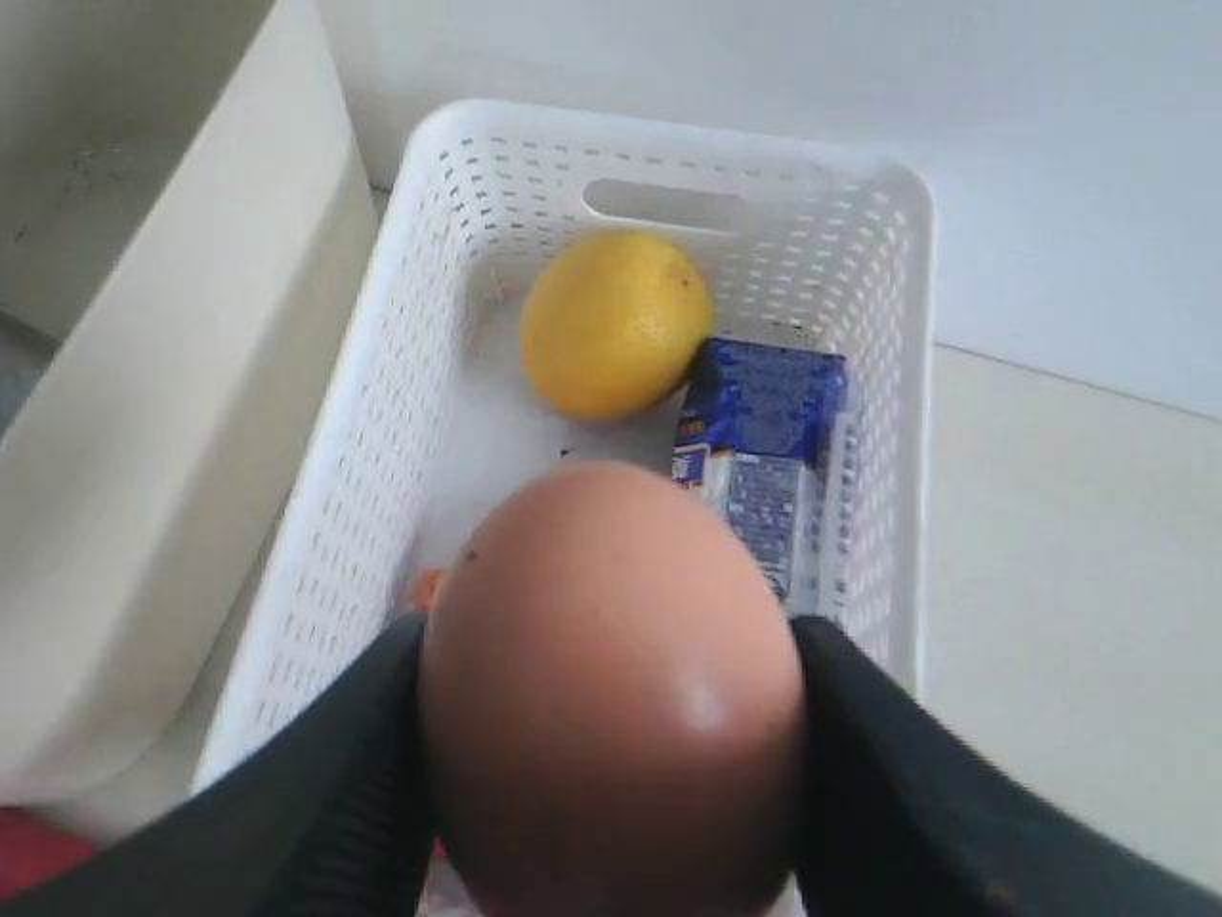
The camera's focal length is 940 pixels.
> If the yellow lemon were perfectly sharp in this shot, would any blur on the egg at (613, 717) come from it being behind the focus or in front of the focus?
1. behind the focus
2. in front of the focus
2
> If an editor dragged the two together until they overlapped, respecting occlusion by depth, which of the egg at (613, 717) or the yellow lemon would get covered?
1. the yellow lemon
2. the egg
1
> Scanning this photo from bottom to top, which do you reach first, the yellow lemon or the egg at (613, 717)?
1. the egg
2. the yellow lemon
1
